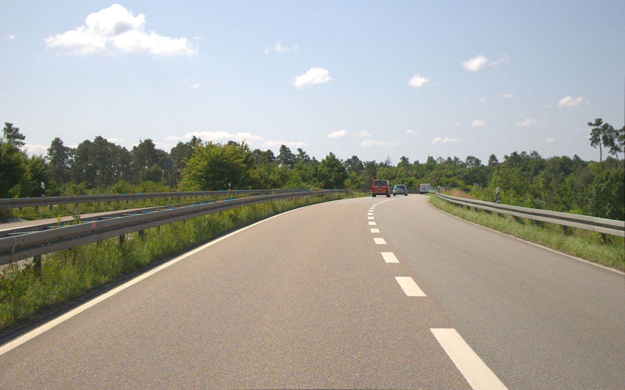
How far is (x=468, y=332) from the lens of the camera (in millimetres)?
11219

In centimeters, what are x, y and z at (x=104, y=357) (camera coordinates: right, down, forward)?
(-175, 140, 944)

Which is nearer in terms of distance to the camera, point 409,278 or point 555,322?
point 555,322

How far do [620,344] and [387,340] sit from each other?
2.23 m

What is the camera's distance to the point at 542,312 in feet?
43.0

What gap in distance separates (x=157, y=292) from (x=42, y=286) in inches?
59.8

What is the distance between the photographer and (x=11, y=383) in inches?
326

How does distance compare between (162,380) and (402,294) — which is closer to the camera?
(162,380)

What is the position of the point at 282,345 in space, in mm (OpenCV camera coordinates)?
(-255, 1400, 10133)

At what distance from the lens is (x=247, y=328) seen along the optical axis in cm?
1129

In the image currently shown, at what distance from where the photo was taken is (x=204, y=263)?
19.6 m

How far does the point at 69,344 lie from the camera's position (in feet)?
33.7

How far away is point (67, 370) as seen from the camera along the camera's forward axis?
877cm

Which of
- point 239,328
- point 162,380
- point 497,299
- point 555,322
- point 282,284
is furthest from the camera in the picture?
point 282,284

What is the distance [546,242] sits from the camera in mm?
27974

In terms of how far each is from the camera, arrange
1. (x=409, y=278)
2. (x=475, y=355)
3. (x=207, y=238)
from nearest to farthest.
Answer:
(x=475, y=355), (x=409, y=278), (x=207, y=238)

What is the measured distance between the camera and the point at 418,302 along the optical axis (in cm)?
1397

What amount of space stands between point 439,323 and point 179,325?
2.75 metres

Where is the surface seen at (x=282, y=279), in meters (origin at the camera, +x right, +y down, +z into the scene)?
(-0.42, 1.33, 16.89)

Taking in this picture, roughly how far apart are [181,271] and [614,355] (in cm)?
932

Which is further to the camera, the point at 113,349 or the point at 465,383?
the point at 113,349

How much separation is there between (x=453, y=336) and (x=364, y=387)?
2866 mm

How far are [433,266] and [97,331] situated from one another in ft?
32.3
